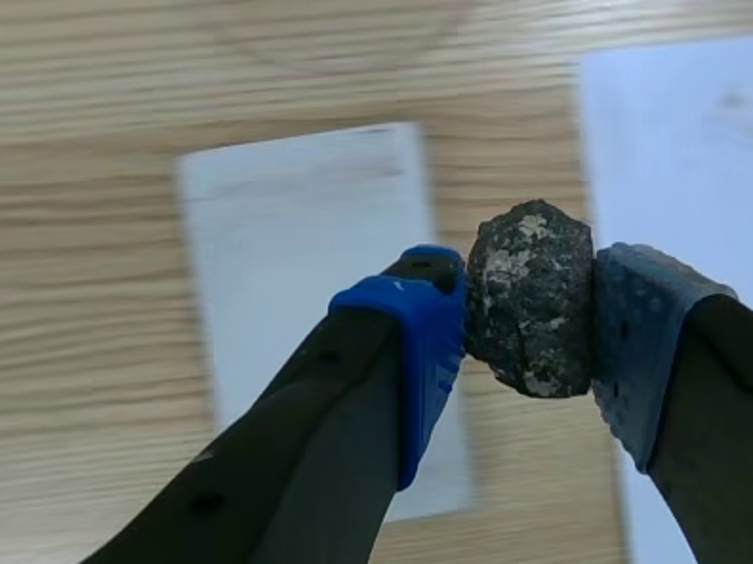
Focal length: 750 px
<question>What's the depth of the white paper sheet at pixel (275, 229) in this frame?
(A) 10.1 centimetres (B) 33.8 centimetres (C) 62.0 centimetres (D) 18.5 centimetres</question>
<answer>D</answer>
